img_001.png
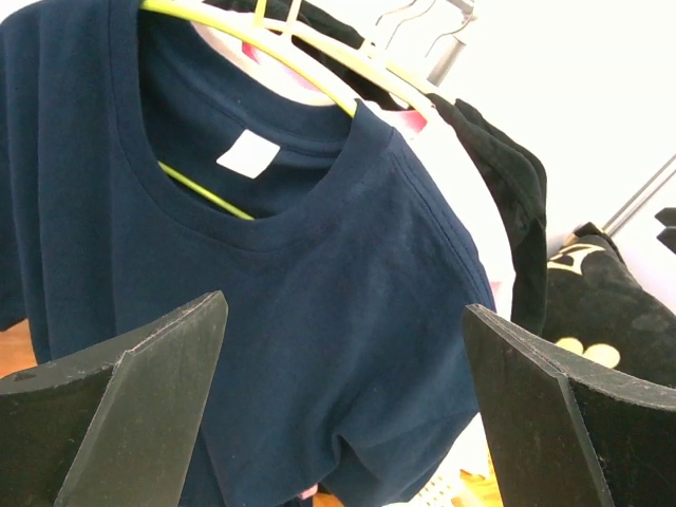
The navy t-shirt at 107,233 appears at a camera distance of 29.8 cm.
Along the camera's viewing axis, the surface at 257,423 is 28.7 cm out.
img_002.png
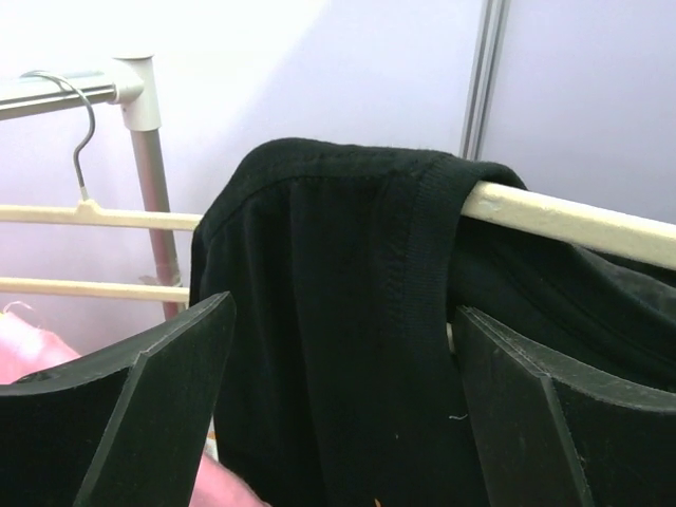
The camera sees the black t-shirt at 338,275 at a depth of 14.6 cm.
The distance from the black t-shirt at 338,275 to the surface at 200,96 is 41.9 cm.
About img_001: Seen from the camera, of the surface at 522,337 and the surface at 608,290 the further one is the surface at 608,290.
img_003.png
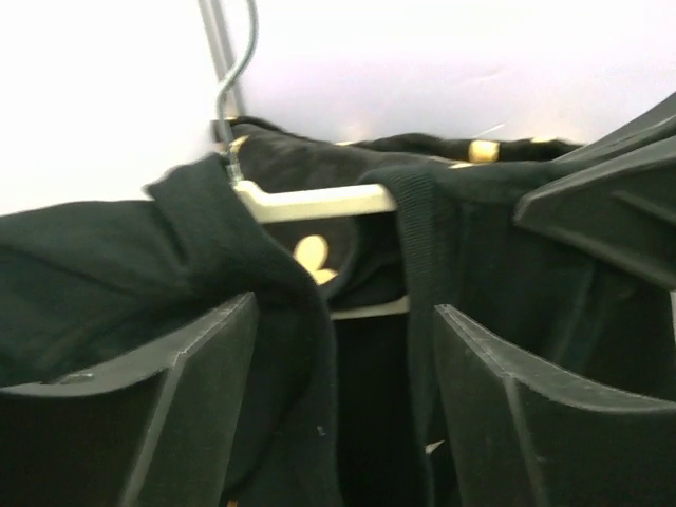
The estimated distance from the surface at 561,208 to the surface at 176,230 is 13.9 cm.
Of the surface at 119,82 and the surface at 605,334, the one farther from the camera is the surface at 119,82.
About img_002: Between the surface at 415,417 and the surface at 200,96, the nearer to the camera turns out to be the surface at 415,417.
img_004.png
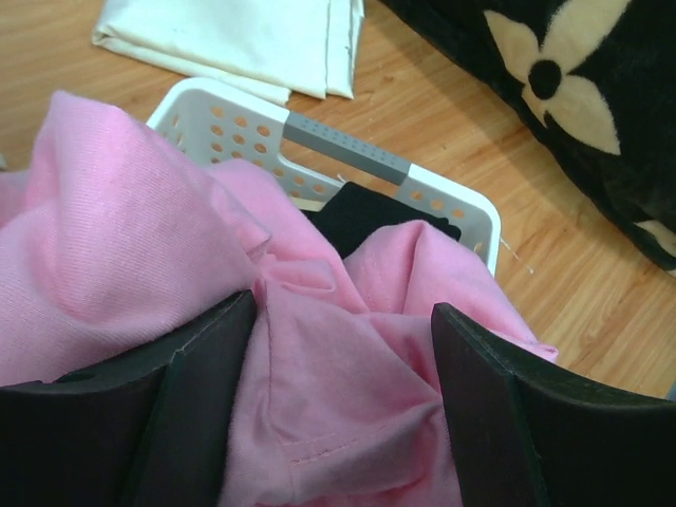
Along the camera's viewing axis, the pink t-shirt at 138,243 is 10.2 cm out.
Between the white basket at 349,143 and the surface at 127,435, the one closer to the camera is the surface at 127,435.
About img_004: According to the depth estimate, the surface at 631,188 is 34.2 cm from the camera.
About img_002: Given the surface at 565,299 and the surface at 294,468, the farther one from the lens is the surface at 294,468.
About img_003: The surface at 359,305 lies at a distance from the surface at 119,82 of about 57.4 cm.
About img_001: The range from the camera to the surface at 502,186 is 33.7 cm.
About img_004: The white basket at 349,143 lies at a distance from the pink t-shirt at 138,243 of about 16.9 cm.
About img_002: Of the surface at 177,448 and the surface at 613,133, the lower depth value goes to the surface at 177,448.
